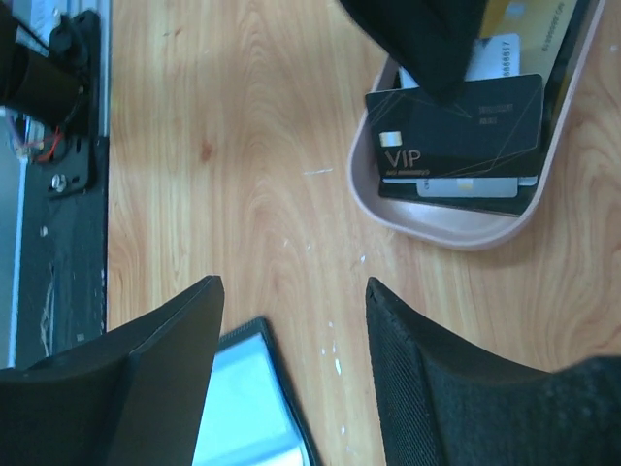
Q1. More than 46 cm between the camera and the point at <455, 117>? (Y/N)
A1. N

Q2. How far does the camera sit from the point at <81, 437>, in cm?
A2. 5.8 cm

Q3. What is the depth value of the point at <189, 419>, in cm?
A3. 10.8 cm

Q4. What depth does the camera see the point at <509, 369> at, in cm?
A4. 6.9 cm

